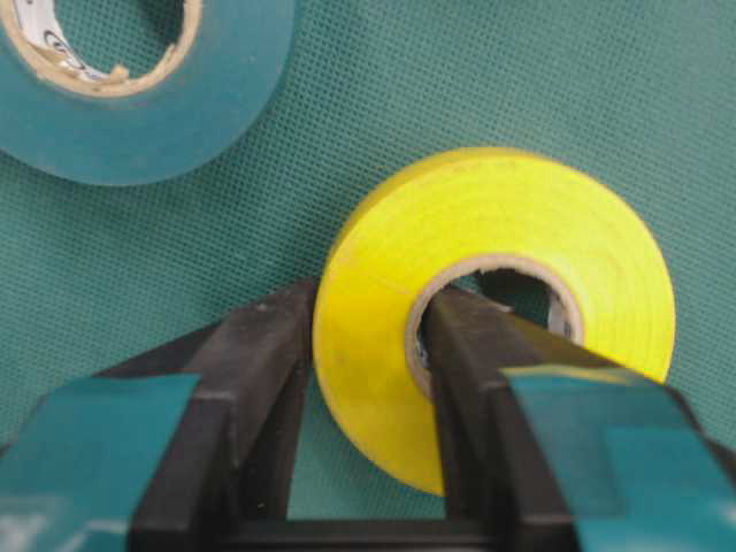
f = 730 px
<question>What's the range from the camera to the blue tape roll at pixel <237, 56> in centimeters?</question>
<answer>13.4 centimetres.</answer>
